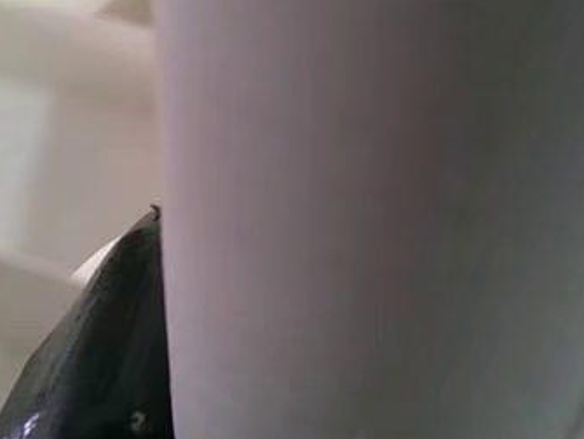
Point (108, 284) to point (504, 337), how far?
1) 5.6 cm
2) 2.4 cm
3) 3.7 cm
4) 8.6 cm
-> 3
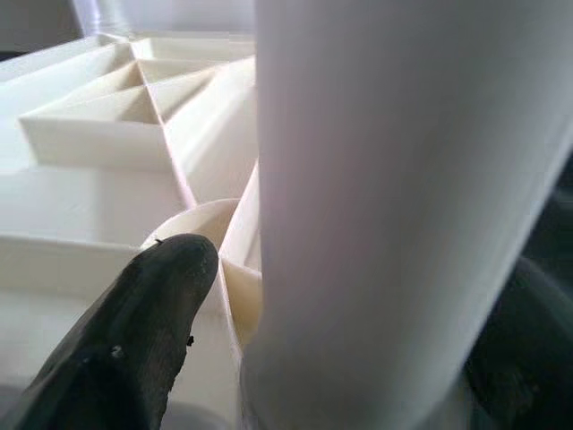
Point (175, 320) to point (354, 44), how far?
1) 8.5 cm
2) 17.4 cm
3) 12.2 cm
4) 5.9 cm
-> 4
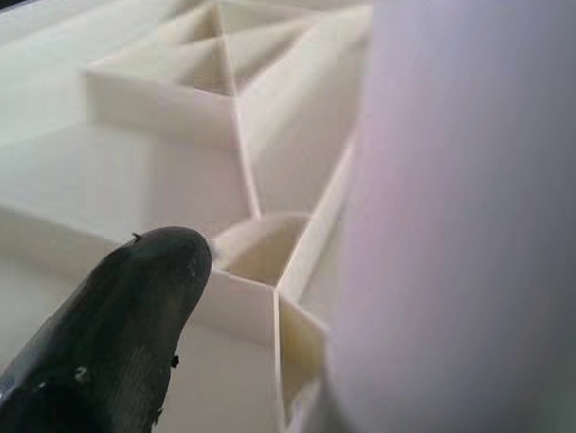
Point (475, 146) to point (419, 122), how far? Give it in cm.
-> 0.8 cm
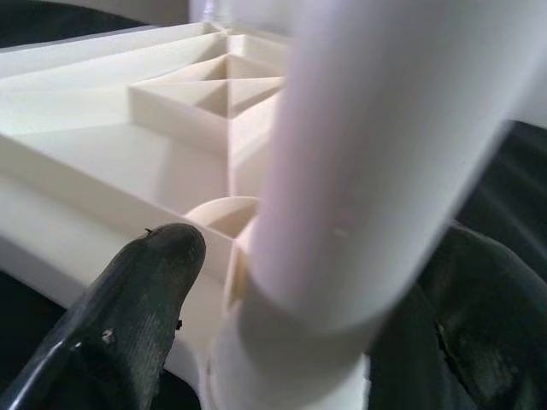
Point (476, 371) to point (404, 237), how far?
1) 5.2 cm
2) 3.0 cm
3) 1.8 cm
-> 2
